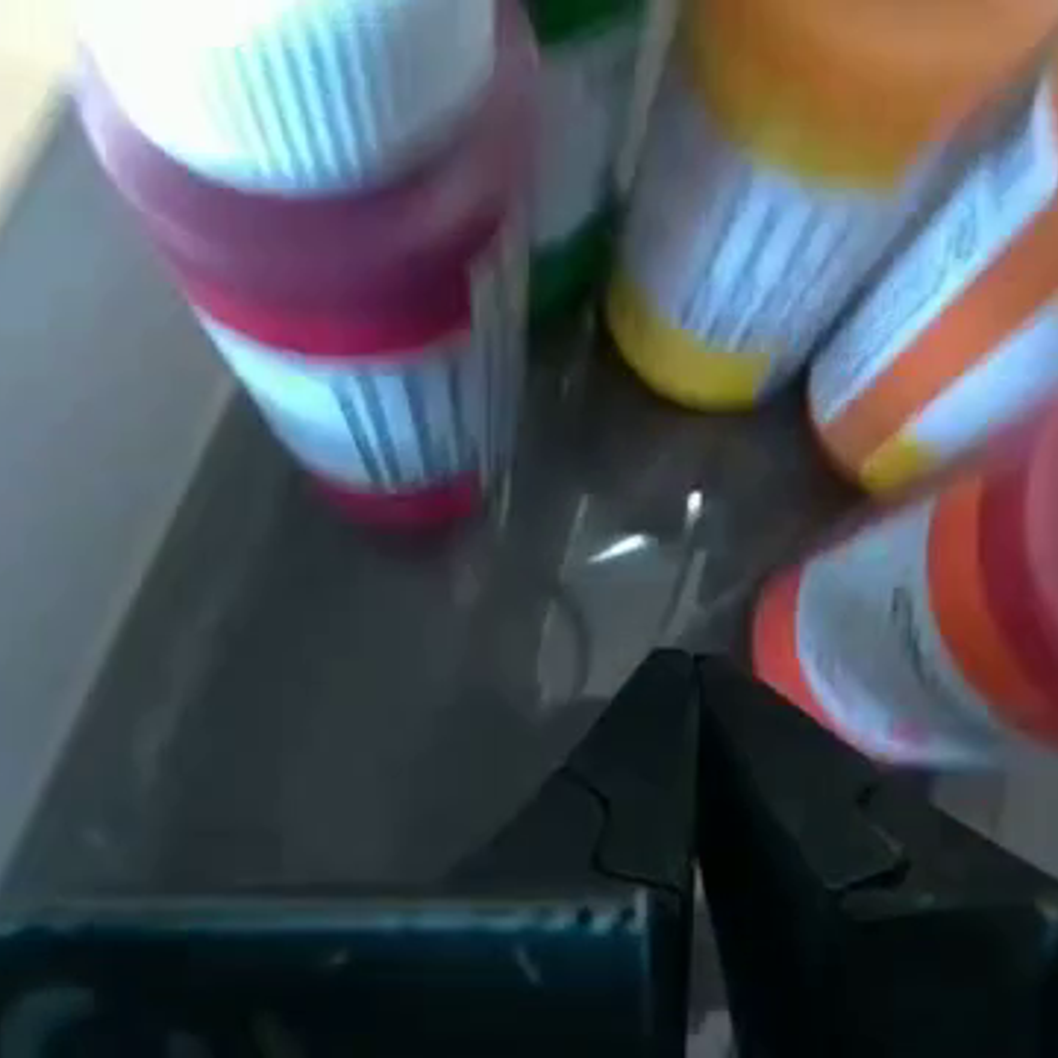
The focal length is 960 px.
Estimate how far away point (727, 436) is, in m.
0.153
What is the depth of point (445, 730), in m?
0.136
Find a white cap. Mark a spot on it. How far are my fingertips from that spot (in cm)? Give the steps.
Where the fingertips would meet: pixel (705, 704), depth: about 11.0 cm
White cap: pixel (295, 92), depth: about 5.9 cm
Forward = object depth - fingertip depth = 5.9 - 11.0 = -5.1 cm
Right of the fingertips: about -3.0 cm
Down from the fingertips: about -4.7 cm
Total distance = sqrt(forward^2 + right^2 + down^2) = sqrt((-5.1)^2 + (-3.0)^2 + (-4.7)^2) = 7.6 cm
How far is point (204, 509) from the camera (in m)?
0.139
